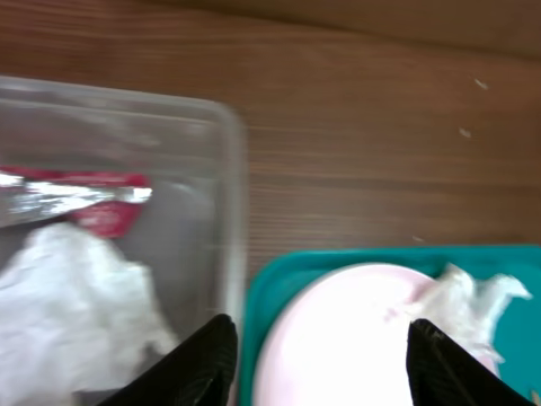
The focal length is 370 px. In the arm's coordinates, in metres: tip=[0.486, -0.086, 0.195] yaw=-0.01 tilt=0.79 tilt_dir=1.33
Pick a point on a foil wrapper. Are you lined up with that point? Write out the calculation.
Foil wrapper: at (8, 199)
Going straight down, the gripper lands at: (262, 325)
Error right in the picture ≈ -0.171 m
Error up in the picture ≈ 0.076 m
Picture right, in the arm's axes = (cos(yaw), sin(yaw)) = (cos(-0.01), sin(-0.01)) = (1.000, -0.010)
Picture up, in the arm's axes = (-sin(yaw), cos(yaw)) = (0.010, 1.000)
Move = error right × picture right + error up × picture up = -0.171 × (1.000, -0.010) + 0.076 × (0.010, 1.000) = (-0.170, 0.078) m
New position = tip + move = (0.486, -0.086) + (-0.170, 0.078) = (0.316, -0.008) m
Distance to move = √((-0.170)² + 0.078²) = 0.187 m
Lined up (within 0.02 m)? 0.187 ≥ 0.02, so no
